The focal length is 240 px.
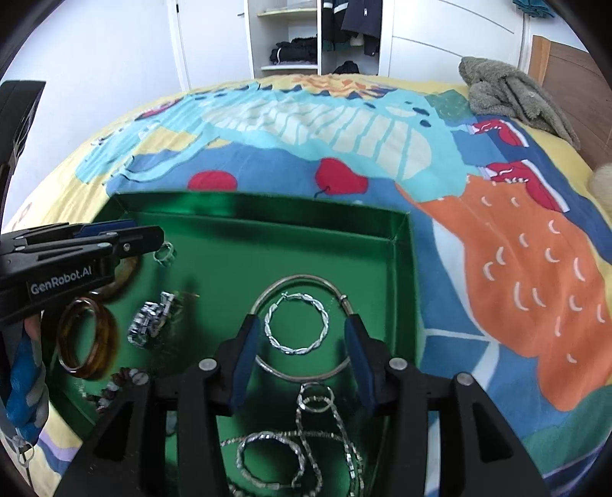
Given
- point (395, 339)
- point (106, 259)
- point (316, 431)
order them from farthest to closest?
point (395, 339)
point (316, 431)
point (106, 259)

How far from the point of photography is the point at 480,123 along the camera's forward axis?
0.301m

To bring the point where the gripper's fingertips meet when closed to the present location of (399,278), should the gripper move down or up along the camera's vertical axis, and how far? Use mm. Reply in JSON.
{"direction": "up", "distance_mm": 22}

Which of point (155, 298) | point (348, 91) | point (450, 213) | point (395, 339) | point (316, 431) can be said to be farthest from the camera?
point (348, 91)

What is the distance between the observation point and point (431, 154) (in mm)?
263

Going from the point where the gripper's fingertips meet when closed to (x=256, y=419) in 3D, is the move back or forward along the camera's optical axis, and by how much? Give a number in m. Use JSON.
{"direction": "back", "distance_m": 0.020}

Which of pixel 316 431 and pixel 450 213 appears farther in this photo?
pixel 450 213

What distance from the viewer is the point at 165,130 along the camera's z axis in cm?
37.6

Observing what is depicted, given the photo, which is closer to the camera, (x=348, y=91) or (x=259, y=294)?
(x=259, y=294)

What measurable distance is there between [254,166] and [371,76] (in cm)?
78.6

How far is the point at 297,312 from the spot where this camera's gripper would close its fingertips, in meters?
0.020

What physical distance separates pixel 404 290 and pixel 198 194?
0.175 m

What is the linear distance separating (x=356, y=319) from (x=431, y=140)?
1.094ft

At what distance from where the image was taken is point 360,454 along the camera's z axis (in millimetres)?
94

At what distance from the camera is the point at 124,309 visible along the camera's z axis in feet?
0.489

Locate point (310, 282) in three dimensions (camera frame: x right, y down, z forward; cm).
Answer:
(0.5, 1.7, 16.1)

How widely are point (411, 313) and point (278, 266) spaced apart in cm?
9.6

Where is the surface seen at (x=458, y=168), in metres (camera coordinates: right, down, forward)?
(0.203, -0.117, 0.241)

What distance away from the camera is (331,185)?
8.31 inches

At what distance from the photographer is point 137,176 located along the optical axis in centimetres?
26.7

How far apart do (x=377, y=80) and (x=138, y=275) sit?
0.849m

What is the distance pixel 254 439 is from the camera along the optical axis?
10.0 cm

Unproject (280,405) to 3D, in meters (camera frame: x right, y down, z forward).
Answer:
(-0.013, 0.084, 0.115)

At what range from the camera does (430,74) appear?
755 mm

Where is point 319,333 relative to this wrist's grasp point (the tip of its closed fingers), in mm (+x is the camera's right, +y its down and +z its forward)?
(9, 11, 11)

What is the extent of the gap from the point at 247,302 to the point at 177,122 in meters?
0.468

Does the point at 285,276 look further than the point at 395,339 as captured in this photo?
Yes
